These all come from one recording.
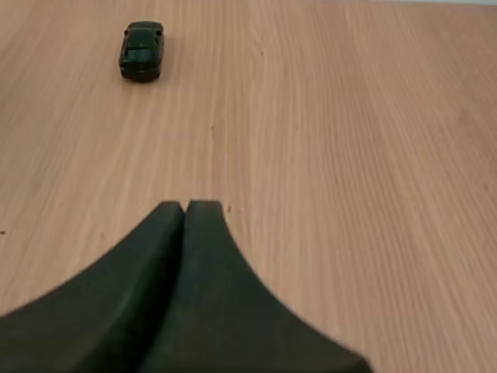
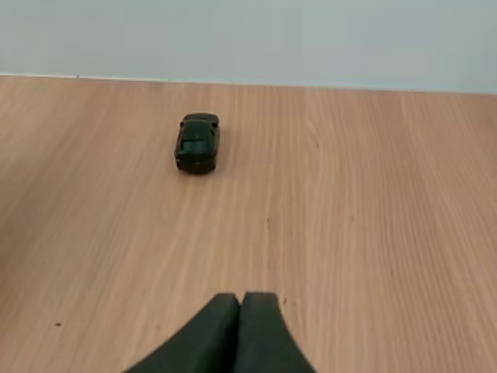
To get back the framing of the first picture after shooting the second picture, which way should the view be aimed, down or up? Down
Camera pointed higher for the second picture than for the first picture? Yes
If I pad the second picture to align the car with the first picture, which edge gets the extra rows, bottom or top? Bottom
